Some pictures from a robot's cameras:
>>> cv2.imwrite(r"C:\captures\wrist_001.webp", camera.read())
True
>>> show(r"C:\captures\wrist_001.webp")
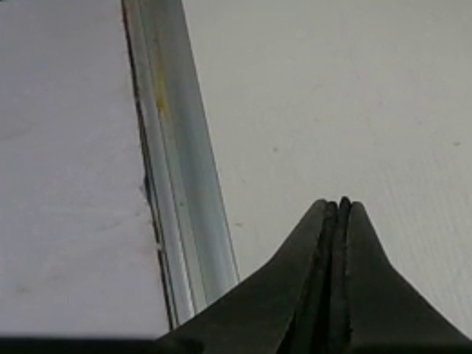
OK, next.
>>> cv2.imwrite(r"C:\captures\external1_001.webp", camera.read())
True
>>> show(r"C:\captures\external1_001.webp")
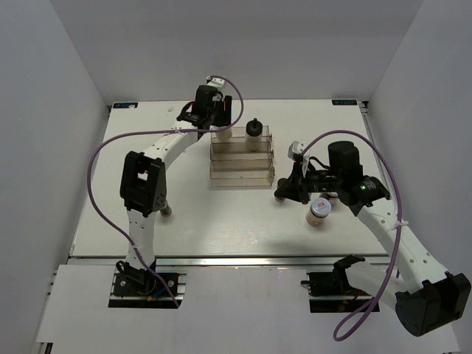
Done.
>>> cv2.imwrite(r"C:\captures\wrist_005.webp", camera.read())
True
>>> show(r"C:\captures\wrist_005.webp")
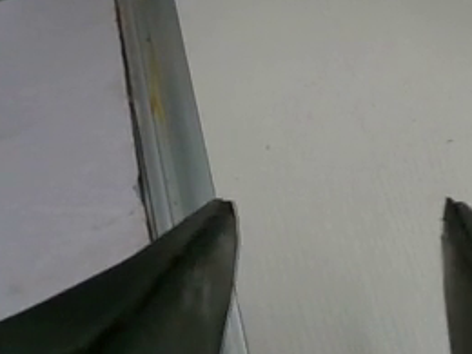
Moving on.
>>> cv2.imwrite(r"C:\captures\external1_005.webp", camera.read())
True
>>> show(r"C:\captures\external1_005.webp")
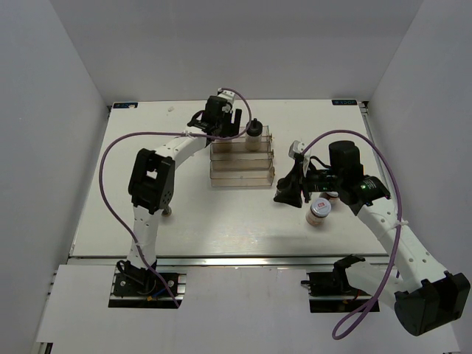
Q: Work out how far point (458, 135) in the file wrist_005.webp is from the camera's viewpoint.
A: Approx. 36.5 cm
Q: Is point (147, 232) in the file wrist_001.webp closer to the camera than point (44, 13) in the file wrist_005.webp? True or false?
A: True
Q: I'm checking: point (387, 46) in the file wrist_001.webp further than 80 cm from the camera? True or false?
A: False
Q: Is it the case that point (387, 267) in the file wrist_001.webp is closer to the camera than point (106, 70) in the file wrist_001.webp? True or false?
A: True
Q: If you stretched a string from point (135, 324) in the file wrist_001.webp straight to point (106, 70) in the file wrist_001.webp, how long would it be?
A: Approx. 15.6 cm
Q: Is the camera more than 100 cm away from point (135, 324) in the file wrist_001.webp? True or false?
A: False
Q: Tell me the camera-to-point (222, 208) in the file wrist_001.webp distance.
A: Approx. 40.7 cm
